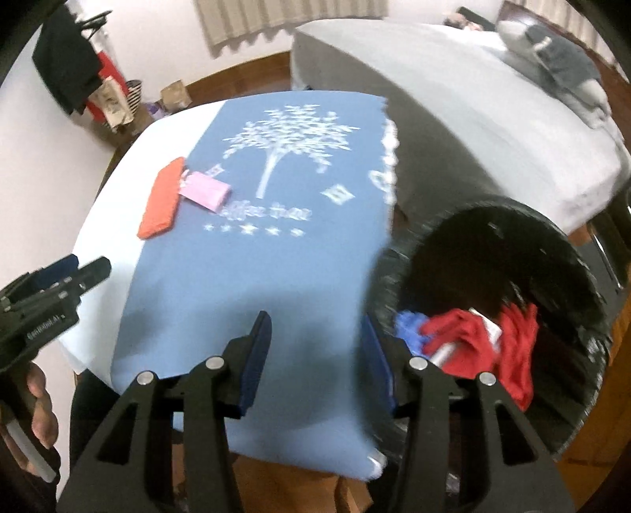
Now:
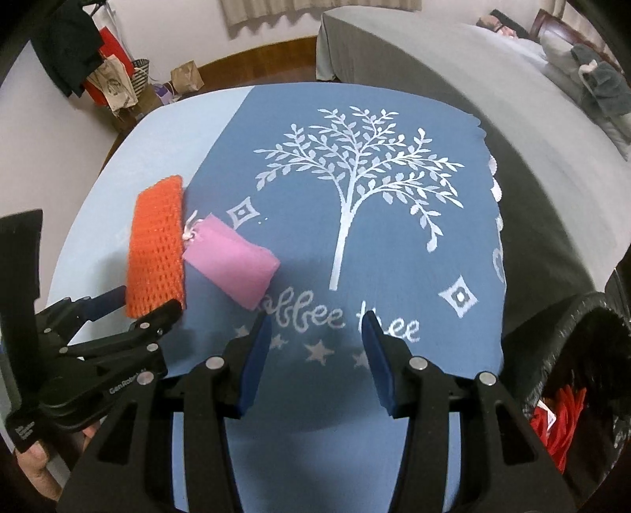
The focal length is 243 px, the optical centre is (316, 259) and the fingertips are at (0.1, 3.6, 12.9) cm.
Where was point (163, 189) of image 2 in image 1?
[173, 165]
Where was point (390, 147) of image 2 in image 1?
[307, 125]
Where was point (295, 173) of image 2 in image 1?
[246, 147]
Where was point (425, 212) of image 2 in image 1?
[321, 155]
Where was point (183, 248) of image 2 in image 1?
[180, 192]
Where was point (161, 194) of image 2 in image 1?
[171, 168]
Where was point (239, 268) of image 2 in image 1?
[210, 193]
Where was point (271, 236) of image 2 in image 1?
[229, 179]
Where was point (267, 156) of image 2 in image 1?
[231, 141]
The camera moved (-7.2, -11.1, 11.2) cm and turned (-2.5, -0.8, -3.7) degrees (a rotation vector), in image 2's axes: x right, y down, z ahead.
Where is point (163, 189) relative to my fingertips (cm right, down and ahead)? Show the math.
Same point in image 1: (173, 165)
Lens distortion: too large to triangulate
Estimated depth: about 20.2 cm
Right of the camera: about -15.5 cm
Down from the camera: about -7.1 cm
From the fingertips = (right, down, depth) - fingertips = (-15.5, -7.1, 20.2) - (0.1, 3.6, 12.9) = (-15.6, -10.7, 7.3) cm
Between the fingers? no
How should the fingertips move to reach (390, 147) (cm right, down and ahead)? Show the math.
Same point in image 1: (307, 125)
Lens distortion: too large to triangulate
Estimated depth: about 21.9 cm
Right of the camera: about 7.4 cm
Down from the camera: about -11.3 cm
From the fingertips = (right, down, depth) - fingertips = (7.4, -11.3, 21.9) - (0.1, 3.6, 12.9) = (7.3, -14.9, 9.0) cm
Between the fingers? no
